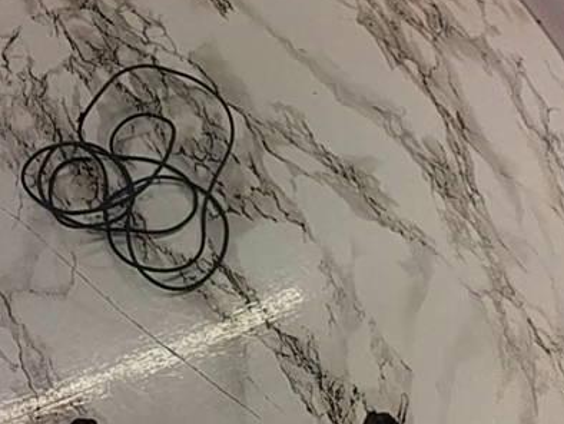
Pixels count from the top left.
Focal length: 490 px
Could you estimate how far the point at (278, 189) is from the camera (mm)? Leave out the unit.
268
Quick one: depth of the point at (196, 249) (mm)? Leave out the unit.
243
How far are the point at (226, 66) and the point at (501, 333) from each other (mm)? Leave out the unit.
235
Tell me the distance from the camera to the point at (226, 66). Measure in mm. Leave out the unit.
289
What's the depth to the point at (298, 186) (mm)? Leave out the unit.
273
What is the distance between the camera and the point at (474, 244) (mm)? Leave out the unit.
297
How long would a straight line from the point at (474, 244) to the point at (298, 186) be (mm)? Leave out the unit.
121
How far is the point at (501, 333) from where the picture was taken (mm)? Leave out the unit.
281
